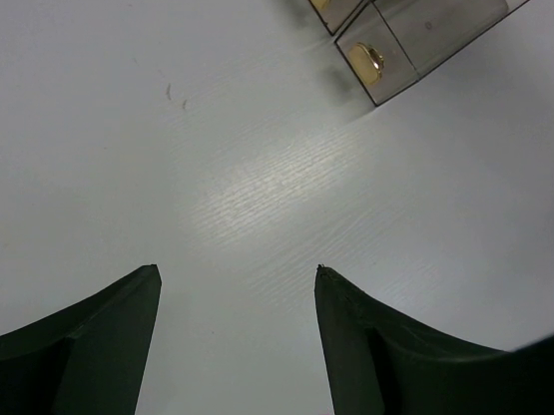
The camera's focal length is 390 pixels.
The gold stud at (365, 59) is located 0.279 metres from the end effector's fingertips.
